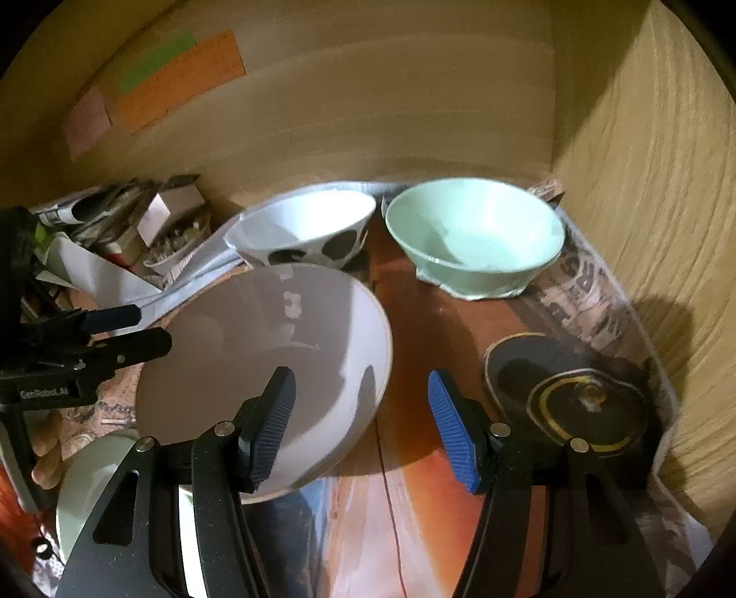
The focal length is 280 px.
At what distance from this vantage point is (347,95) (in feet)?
0.71

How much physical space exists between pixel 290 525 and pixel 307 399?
8.0 cm

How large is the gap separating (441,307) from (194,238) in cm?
27.2

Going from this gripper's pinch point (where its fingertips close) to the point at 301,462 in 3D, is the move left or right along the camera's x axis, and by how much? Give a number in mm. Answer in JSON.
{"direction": "left", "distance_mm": 32}

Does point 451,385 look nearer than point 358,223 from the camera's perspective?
Yes

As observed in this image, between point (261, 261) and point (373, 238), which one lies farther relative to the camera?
point (373, 238)

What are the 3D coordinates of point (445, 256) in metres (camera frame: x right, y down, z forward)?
(0.074, -0.043, 0.239)

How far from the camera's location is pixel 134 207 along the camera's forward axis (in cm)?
26.1

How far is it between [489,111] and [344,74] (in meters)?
0.14

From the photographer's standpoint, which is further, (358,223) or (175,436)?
(358,223)

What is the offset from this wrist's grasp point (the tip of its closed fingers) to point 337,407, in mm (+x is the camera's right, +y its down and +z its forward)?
(-15, 23, 29)

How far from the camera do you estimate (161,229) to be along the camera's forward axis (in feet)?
0.87

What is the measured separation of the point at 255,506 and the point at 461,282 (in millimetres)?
188

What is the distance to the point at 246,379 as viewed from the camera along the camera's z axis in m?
0.18

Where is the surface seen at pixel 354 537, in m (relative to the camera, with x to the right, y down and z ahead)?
(-0.003, 0.115, 0.106)

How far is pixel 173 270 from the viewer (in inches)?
10.82

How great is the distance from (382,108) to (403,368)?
0.764 ft

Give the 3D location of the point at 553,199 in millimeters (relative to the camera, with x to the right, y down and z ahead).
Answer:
(196, -108, 227)

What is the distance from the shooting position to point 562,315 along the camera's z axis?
17.5 centimetres

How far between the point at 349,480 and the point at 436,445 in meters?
0.05

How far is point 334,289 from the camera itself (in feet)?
0.57

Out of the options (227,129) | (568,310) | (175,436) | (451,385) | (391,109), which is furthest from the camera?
(227,129)

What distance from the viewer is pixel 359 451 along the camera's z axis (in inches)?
5.58

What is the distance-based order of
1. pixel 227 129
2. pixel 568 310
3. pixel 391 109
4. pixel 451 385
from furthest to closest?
pixel 227 129 → pixel 391 109 → pixel 568 310 → pixel 451 385

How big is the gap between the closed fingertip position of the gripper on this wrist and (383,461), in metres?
0.05

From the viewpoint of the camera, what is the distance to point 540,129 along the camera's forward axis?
0.20 m

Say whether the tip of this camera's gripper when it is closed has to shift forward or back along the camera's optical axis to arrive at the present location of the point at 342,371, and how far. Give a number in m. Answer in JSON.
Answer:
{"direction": "forward", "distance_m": 0.041}
